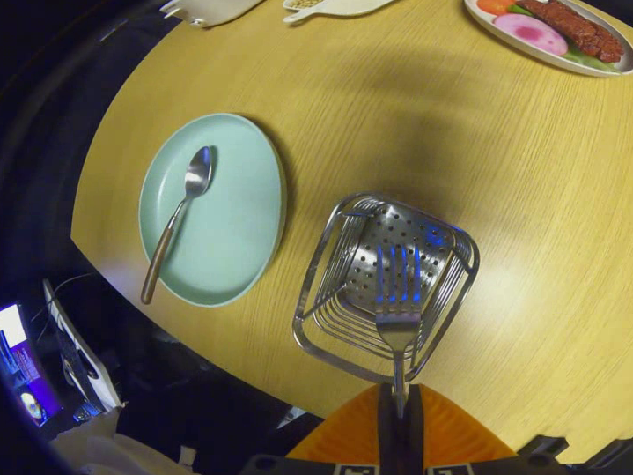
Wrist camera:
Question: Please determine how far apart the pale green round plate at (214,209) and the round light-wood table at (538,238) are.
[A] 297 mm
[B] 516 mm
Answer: [A]

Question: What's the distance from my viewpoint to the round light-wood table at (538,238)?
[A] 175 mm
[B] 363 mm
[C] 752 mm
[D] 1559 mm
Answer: [A]

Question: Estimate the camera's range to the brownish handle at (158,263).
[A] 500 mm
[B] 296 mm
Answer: [B]

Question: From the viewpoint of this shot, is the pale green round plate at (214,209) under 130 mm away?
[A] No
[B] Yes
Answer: [A]

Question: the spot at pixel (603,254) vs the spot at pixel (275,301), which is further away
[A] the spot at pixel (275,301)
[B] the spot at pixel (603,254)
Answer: [A]

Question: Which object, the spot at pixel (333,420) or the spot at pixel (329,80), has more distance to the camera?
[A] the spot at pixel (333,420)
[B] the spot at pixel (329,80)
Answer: [B]

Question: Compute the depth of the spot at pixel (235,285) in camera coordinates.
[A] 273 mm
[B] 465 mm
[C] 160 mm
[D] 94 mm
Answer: [A]

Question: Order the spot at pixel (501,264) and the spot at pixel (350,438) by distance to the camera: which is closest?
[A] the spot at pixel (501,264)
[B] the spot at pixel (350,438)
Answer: [B]

